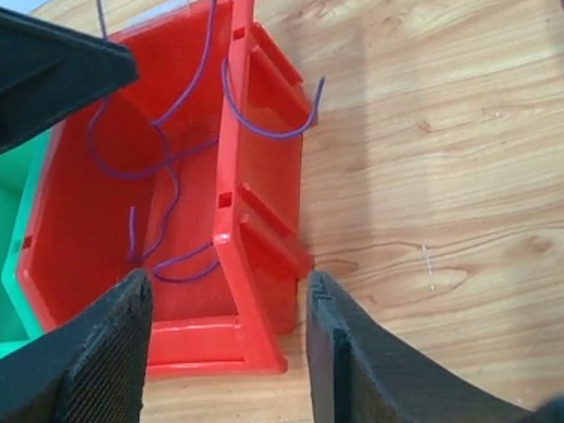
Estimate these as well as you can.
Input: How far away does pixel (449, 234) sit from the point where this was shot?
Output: 292 mm
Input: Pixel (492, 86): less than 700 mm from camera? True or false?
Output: True
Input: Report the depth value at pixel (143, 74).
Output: 367 mm
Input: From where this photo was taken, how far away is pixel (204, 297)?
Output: 340 mm
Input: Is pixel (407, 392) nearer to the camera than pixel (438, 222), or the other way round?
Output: Pixel (407, 392)
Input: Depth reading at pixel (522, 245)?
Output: 274 mm
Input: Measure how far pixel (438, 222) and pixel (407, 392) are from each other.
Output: 225 mm
